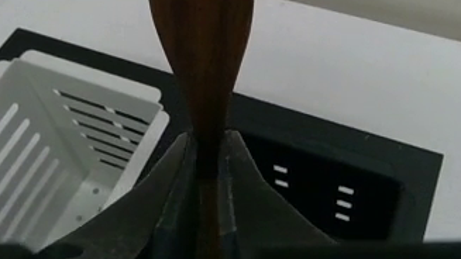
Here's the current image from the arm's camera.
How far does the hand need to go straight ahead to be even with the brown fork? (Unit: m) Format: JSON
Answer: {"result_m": 0.010}
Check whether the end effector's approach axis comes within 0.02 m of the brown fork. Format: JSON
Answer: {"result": false}
